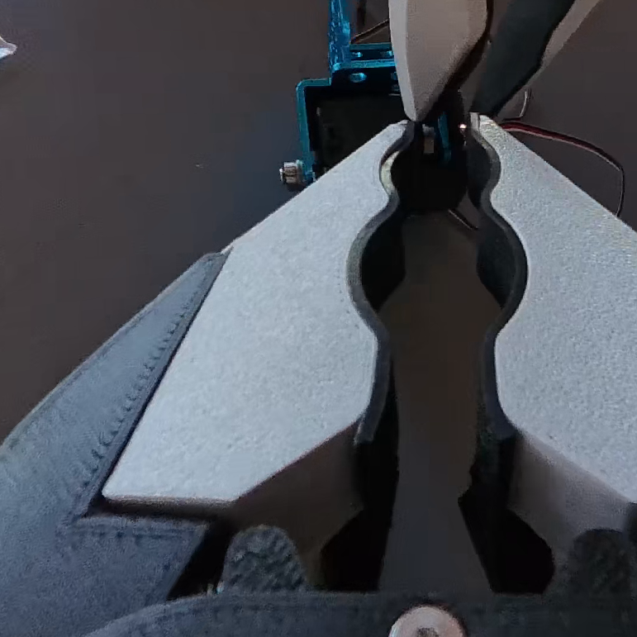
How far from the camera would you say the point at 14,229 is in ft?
0.567

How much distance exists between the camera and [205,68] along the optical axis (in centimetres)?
20.6

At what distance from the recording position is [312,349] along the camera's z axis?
84 mm

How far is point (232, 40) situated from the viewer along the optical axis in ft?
0.703

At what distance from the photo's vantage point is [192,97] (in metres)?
0.201

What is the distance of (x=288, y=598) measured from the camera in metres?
0.060
